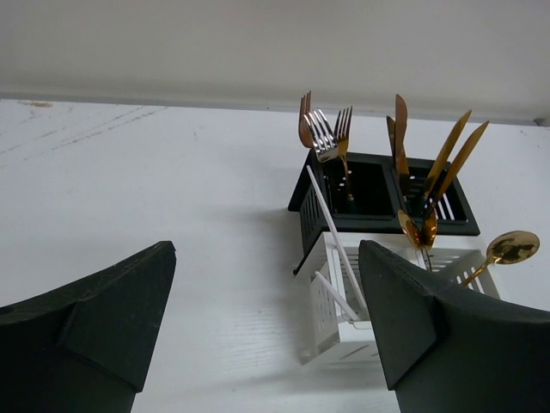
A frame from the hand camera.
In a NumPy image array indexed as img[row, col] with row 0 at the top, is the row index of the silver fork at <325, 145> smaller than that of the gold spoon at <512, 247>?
yes

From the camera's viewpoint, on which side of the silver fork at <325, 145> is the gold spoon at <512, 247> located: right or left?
right

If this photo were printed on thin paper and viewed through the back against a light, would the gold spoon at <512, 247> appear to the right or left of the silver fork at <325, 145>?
left

